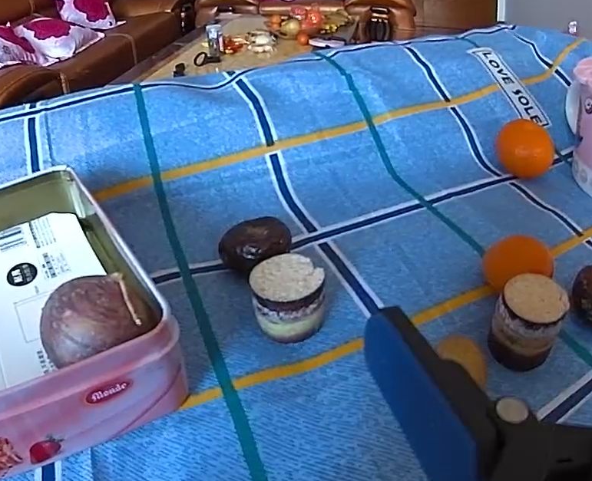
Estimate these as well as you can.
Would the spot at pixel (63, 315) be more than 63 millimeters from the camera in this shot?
yes
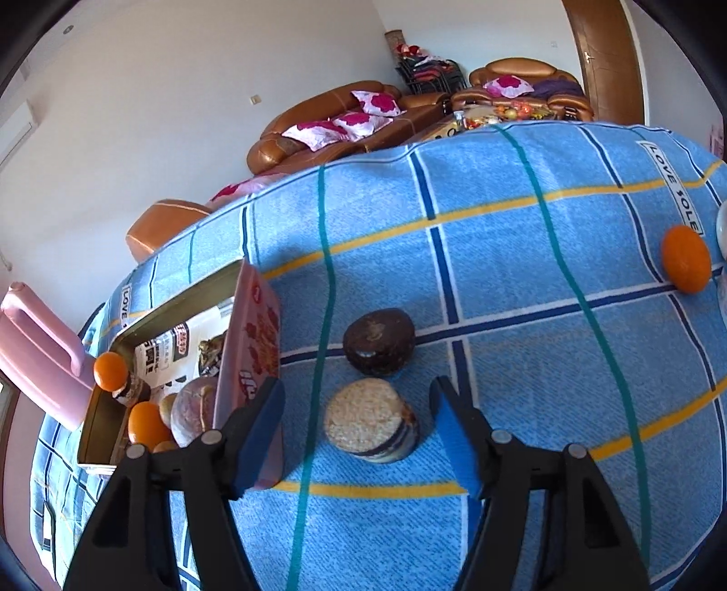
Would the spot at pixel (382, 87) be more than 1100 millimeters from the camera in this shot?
yes
